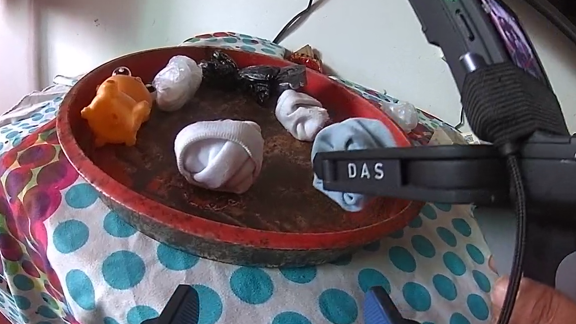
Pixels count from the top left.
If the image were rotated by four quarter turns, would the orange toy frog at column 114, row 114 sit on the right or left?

left

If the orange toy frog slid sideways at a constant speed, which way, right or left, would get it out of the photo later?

right

